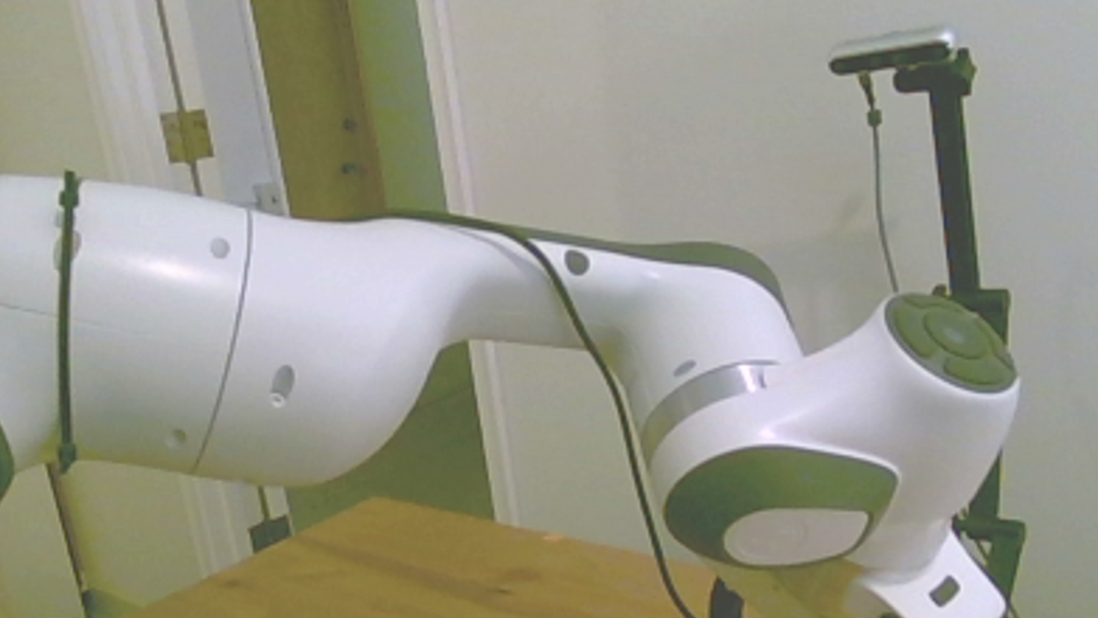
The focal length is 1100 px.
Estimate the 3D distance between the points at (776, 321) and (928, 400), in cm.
9.3
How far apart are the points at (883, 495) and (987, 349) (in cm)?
8.2
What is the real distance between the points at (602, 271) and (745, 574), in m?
0.239
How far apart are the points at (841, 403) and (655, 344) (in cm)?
10.0
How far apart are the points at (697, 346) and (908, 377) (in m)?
0.100
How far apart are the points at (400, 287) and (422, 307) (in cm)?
1.2
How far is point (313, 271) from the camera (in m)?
0.405
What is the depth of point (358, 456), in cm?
42.9
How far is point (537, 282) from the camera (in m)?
0.536
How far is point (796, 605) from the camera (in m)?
0.660
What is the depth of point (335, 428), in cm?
41.0
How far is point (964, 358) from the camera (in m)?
0.496
